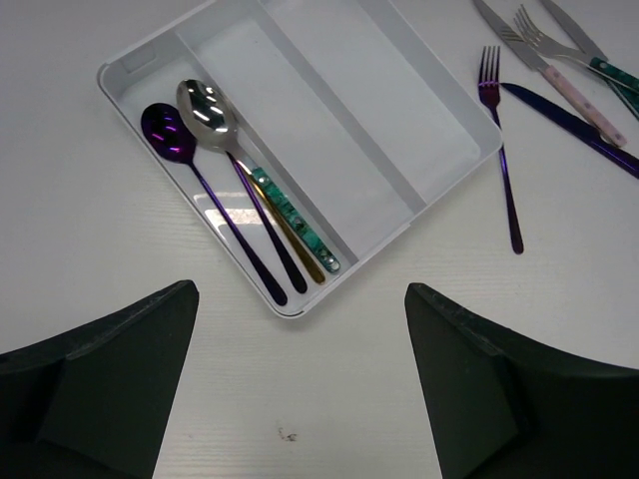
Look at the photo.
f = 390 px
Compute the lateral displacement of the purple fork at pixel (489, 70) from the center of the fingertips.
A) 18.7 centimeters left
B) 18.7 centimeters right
B)
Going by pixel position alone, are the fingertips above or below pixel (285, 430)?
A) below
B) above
B)
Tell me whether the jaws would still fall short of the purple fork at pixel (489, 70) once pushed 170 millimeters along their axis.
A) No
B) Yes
B)
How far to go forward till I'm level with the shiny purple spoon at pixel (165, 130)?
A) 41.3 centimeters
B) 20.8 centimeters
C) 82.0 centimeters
B)
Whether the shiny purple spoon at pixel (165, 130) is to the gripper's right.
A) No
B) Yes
A)
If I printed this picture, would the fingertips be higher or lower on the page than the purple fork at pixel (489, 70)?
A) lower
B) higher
A)
